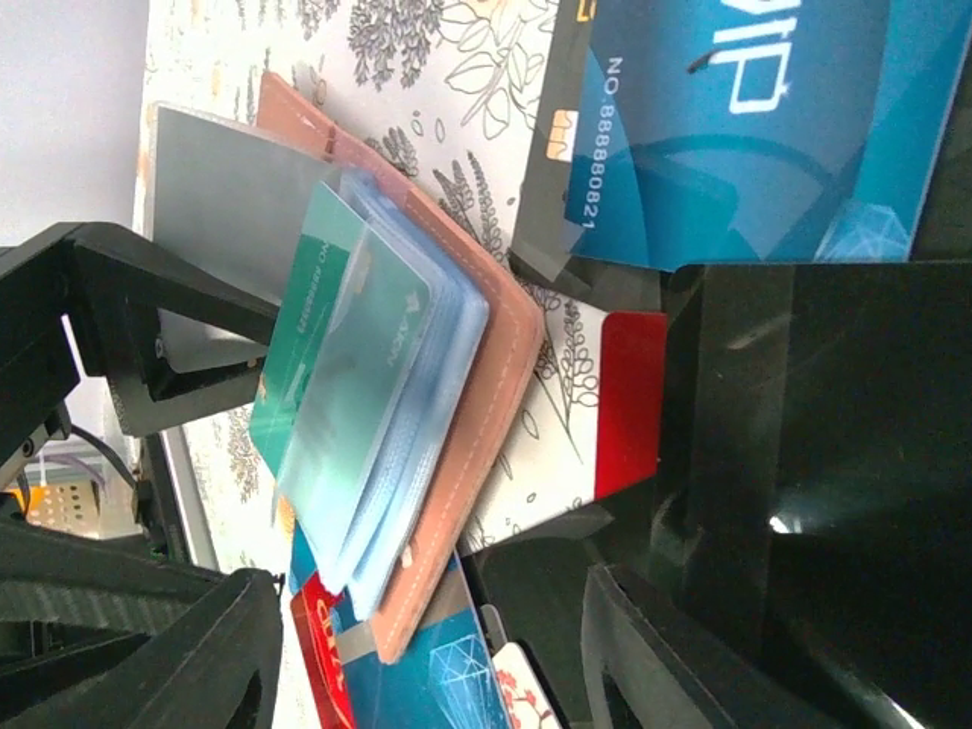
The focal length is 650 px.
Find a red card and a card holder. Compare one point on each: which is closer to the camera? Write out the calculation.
Red card: pixel (631, 360), depth ≈ 10.4 cm
Card holder: pixel (292, 117), depth ≈ 19.3 cm
Depths: 10.4 < 19.3
Answer: red card
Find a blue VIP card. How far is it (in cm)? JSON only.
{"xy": [761, 120], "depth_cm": 8.3}
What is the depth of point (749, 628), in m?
0.088
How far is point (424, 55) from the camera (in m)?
0.151
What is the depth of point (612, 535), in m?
0.109
